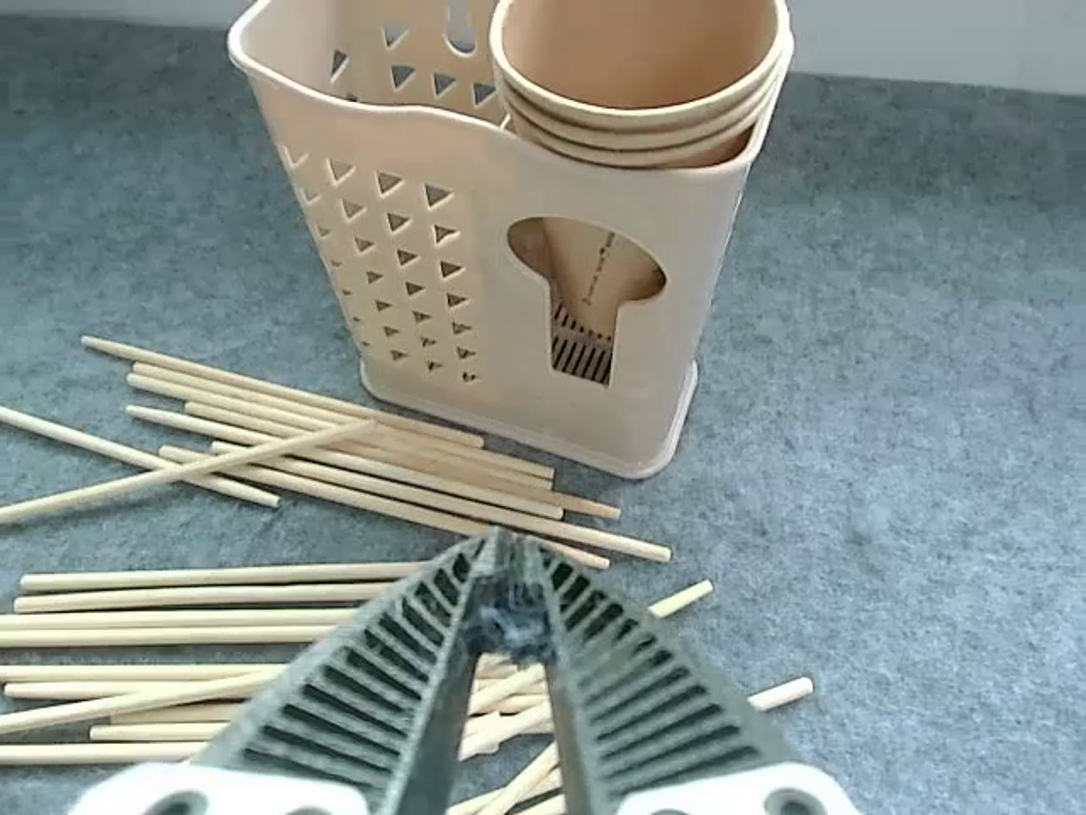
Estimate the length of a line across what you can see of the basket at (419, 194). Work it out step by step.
Real size: about 13.6 cm
Edge pixels: (277, 149), (713, 288)
Apparent size = sqrt((713 - 277)^2 + (288 - 149)^2) = 458 px
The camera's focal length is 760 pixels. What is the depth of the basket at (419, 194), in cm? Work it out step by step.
Distance from the camera = focal length * real size / apparent size = 760 * 13.6 / 458 = 22.6 cm
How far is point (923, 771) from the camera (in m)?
0.259
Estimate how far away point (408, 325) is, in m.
0.286
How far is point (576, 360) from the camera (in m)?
0.277
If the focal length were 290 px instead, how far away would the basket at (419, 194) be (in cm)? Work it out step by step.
Distance from the camera = focal length * real size / apparent size = 290 * 13.6 / 458 = 8.6 cm
